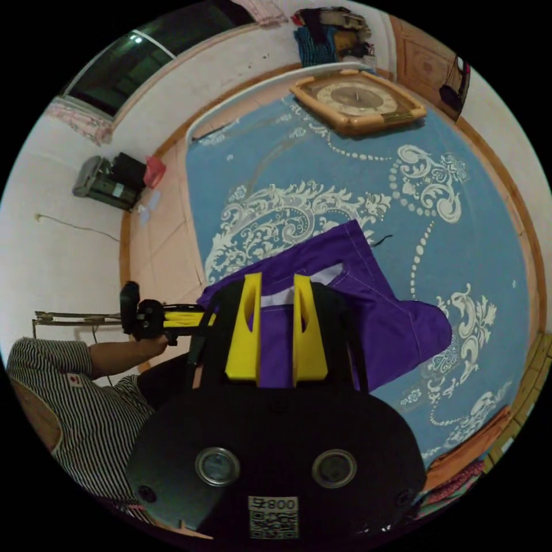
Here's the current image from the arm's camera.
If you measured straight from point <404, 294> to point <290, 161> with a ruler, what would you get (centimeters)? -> About 42.5 centimeters.
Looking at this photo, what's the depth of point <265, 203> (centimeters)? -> I'd estimate 38.2 centimeters.
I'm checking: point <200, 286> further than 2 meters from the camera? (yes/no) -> no
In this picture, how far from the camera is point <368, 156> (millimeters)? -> Around 293 millimeters.
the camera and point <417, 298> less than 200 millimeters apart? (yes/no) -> no
